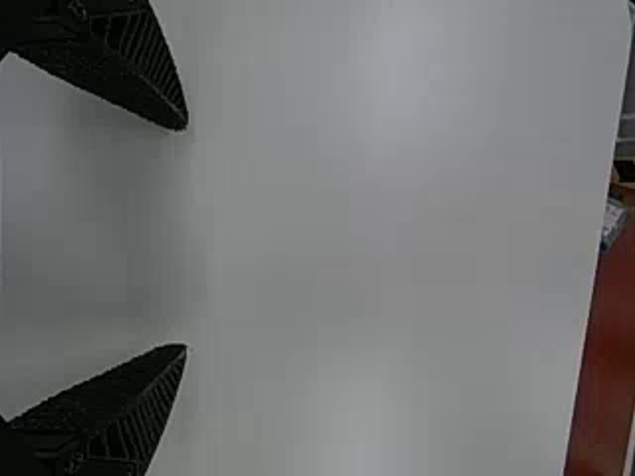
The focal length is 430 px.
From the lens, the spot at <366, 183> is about 24 cm away.
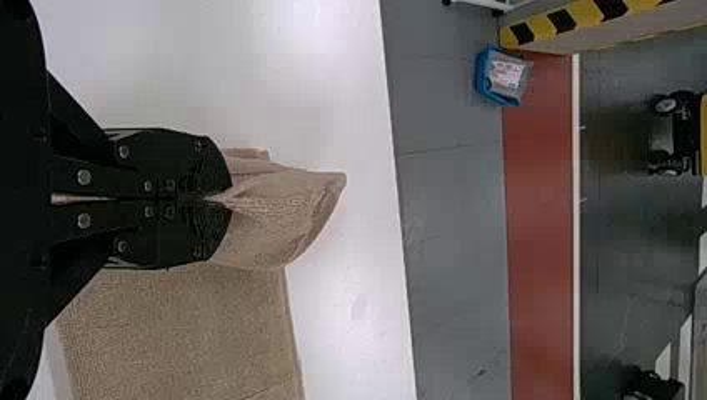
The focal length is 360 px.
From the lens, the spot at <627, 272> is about 325 cm away.
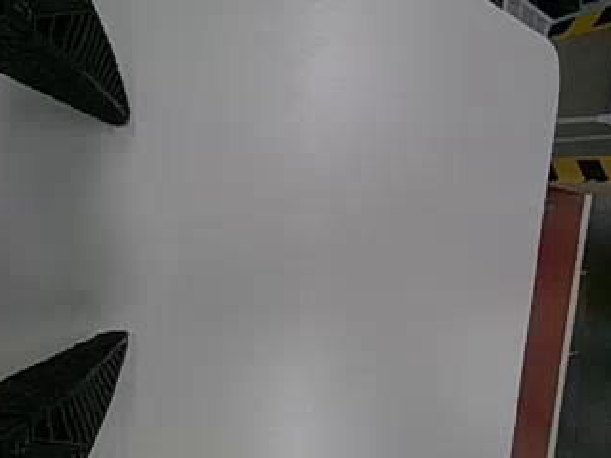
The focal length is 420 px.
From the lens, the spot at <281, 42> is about 22 cm away.
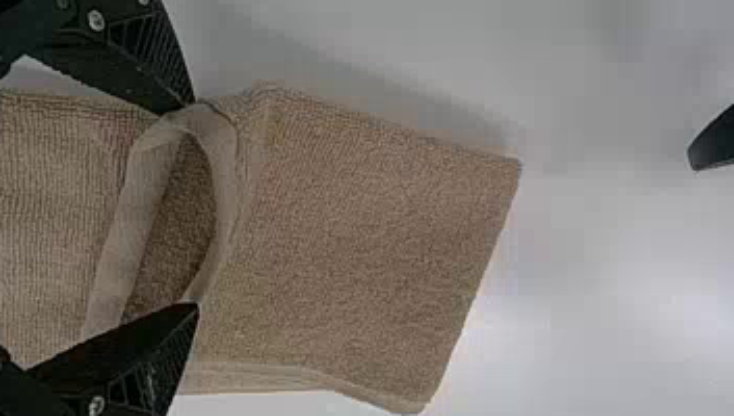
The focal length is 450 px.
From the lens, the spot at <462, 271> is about 26 cm away.
